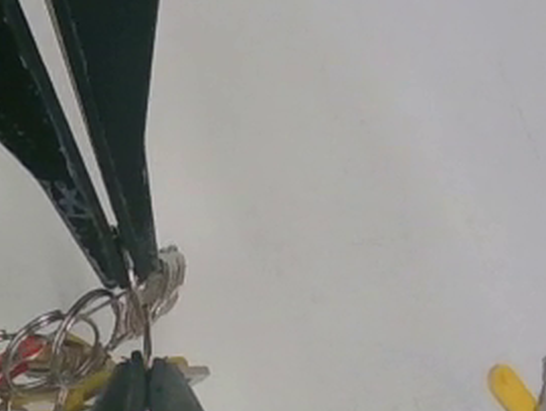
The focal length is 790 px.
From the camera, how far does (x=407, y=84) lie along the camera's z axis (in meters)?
0.529

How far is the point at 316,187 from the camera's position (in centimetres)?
46.3

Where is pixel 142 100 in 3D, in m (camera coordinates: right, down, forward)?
(-0.023, -0.018, 0.136)

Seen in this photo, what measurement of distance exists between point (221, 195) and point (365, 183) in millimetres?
99

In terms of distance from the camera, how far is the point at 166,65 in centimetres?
43.9

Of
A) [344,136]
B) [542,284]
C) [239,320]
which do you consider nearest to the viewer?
[239,320]

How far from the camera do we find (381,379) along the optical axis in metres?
0.441

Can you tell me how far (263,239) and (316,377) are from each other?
0.079 metres

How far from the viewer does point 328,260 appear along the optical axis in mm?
450

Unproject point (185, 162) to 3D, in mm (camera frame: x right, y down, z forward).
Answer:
(-48, -22, 423)

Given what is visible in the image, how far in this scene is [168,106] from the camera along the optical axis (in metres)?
0.430

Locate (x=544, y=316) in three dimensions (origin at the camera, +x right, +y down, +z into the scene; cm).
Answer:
(16.9, 7.1, 52.1)

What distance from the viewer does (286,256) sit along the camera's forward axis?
436 mm

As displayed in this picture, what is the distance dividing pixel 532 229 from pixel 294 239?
0.609ft

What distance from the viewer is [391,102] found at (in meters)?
0.516

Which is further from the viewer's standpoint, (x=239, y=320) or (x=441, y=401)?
(x=441, y=401)

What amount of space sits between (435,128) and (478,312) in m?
0.120

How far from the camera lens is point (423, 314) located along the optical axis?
47.2 cm

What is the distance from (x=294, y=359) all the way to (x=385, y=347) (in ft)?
0.200

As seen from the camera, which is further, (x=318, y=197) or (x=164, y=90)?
(x=318, y=197)

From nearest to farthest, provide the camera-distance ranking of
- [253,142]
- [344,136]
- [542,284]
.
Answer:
[253,142] < [344,136] < [542,284]

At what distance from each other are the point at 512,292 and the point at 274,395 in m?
0.189
